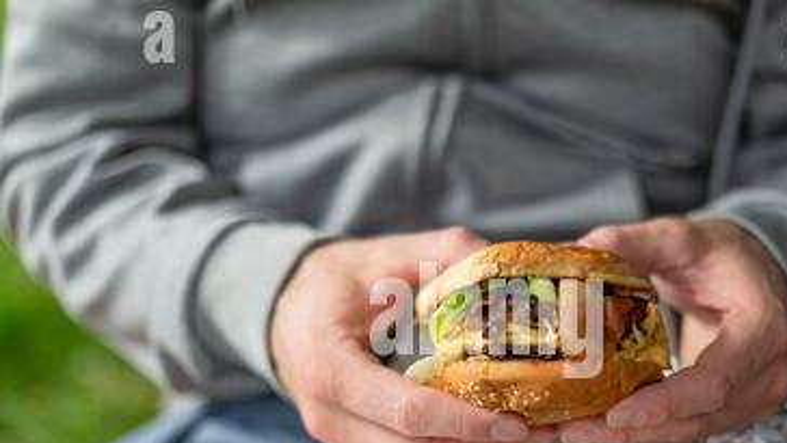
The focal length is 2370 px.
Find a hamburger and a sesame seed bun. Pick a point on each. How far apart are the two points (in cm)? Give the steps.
Hamburger: at (541, 331), depth ≈ 102.8 cm
Sesame seed bun: at (543, 374), depth ≈ 101.7 cm
Gap across the image ≈ 1.9 cm
Depth gap = 102.8 − 101.7 = 1.1 cm
Distance = √(gap across the image² + depth gap²) = √(1.9² + 1.1²) = 2.2 cm
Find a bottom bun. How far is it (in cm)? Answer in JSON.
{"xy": [543, 387], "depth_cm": 101.9}
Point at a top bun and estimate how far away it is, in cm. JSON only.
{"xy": [530, 266], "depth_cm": 102.0}
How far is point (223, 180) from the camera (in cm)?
123.9
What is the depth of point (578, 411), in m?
1.033
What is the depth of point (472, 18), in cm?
120.0
